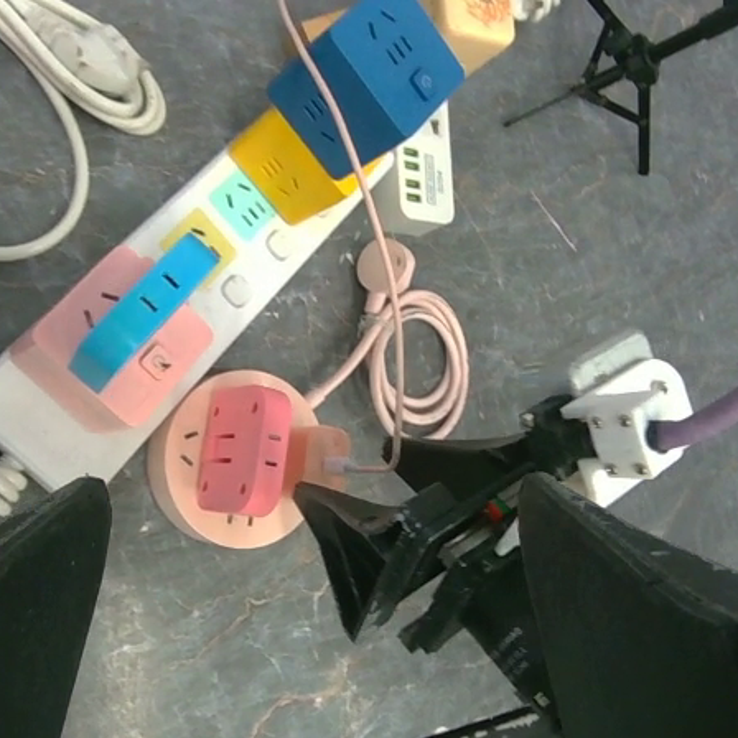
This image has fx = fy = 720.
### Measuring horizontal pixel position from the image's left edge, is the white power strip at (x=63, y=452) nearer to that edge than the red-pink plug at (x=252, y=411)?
Yes.

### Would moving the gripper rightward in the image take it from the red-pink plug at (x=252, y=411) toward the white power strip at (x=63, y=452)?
No.

